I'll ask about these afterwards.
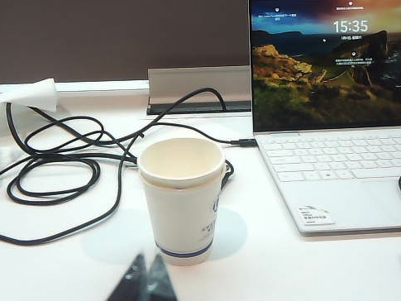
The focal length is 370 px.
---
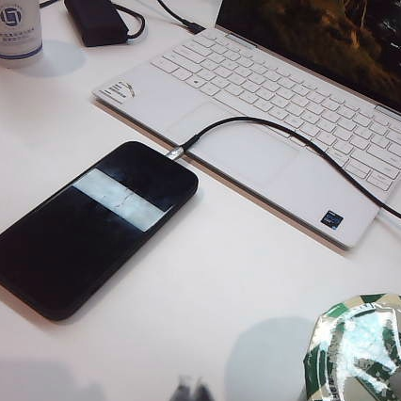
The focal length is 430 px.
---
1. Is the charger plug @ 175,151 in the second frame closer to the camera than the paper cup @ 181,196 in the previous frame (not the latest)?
no
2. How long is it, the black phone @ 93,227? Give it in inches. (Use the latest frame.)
6.5in
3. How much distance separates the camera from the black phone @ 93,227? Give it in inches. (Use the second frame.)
12.6in
